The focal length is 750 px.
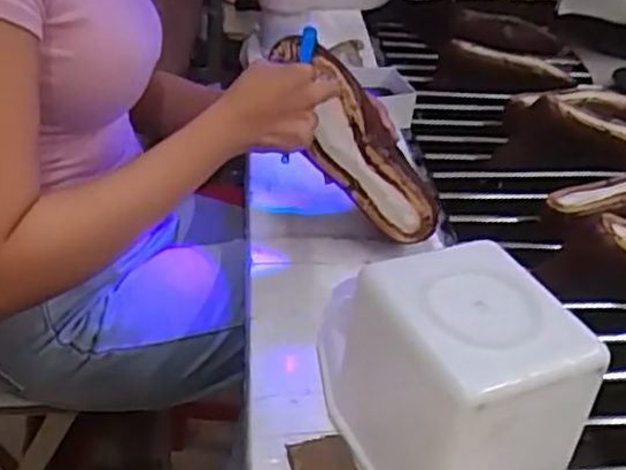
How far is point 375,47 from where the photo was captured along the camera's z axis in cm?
134.4

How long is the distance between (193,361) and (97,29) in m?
0.378

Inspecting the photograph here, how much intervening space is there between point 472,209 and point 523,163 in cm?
16.6

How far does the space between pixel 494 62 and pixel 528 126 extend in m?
0.273

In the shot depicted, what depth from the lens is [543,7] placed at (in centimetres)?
146.4

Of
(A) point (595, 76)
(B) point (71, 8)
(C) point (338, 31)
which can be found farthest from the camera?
(A) point (595, 76)

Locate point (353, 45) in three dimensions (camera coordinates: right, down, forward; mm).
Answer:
(71, -334, 1313)

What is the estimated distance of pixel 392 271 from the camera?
0.583 meters

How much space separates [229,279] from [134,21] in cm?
31.1

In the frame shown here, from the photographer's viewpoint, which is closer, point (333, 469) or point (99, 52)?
point (333, 469)

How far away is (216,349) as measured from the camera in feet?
2.799

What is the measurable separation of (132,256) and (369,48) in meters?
0.667

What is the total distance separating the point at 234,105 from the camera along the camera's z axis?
2.079 ft

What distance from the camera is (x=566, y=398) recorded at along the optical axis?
50.8 cm

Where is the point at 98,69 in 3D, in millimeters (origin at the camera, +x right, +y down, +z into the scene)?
(-194, -149, 676)

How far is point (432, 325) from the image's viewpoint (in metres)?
0.521

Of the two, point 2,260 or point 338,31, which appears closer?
point 2,260

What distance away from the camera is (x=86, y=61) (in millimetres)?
663

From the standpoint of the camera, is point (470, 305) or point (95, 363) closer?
point (470, 305)

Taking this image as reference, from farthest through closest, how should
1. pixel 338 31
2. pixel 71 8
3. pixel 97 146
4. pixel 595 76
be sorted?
1. pixel 595 76
2. pixel 338 31
3. pixel 97 146
4. pixel 71 8

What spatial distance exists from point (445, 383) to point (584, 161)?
28.28 inches

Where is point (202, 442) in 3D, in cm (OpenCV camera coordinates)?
(-23.3, 44.0, 158.7)

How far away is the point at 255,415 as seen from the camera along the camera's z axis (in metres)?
0.638
